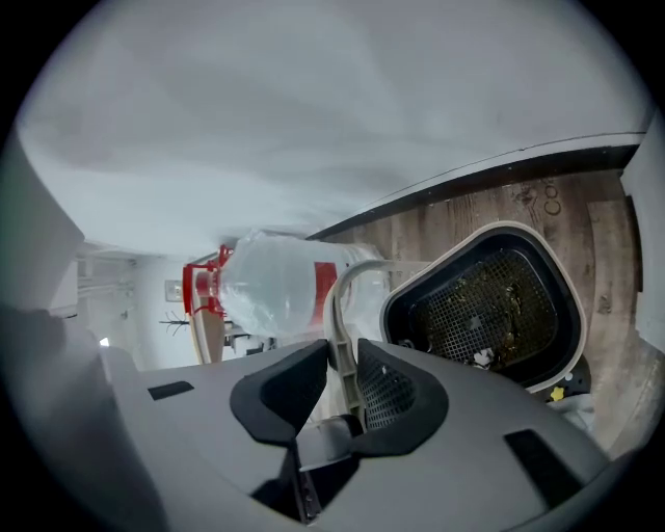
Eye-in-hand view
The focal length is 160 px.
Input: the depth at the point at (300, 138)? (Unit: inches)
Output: 7.3
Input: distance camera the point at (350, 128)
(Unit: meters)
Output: 0.166
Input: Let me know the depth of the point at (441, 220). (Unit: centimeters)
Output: 33.0
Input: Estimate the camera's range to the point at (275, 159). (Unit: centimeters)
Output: 22.8
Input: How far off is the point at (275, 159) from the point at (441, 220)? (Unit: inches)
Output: 14.7
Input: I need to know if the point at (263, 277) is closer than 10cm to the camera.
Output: no
